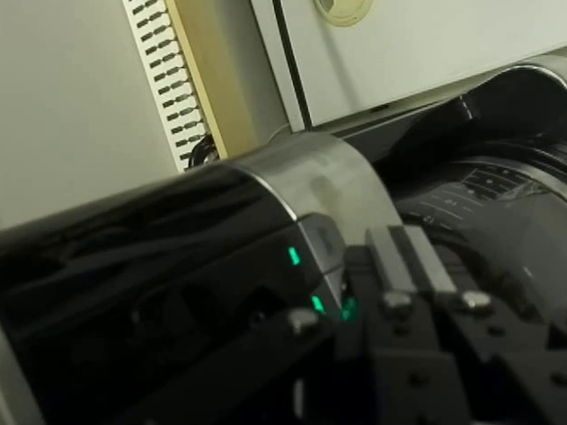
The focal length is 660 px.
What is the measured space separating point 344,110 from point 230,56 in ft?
0.431

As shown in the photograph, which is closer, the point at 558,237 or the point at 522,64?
the point at 558,237

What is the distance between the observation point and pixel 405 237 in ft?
0.534

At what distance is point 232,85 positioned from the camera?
2.055 feet

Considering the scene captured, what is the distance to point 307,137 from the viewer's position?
0.215m

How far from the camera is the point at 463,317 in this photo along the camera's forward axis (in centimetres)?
12.6

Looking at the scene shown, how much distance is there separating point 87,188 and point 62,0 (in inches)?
6.66

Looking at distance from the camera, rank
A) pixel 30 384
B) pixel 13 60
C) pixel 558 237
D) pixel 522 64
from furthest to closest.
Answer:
1. pixel 13 60
2. pixel 522 64
3. pixel 558 237
4. pixel 30 384

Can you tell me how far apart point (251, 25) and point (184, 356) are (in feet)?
2.021

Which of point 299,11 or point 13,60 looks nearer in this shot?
point 13,60

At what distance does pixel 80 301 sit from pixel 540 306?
0.220 metres

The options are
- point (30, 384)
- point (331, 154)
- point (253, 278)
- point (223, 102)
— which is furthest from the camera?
point (223, 102)

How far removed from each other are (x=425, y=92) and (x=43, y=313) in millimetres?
532

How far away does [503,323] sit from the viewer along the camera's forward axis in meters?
0.123

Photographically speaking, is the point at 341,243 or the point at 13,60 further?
the point at 13,60

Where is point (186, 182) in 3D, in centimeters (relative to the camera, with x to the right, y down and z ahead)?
(-2.7, -0.8, 18.3)

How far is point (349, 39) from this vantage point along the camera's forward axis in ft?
2.146

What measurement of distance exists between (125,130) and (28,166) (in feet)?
0.342

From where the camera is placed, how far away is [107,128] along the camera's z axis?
0.601 metres

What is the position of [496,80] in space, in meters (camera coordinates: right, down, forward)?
(0.115, -0.071, 0.356)

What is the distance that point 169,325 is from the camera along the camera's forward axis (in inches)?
5.89

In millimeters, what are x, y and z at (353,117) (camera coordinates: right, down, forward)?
(72, -98, 679)

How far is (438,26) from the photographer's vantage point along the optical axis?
592mm
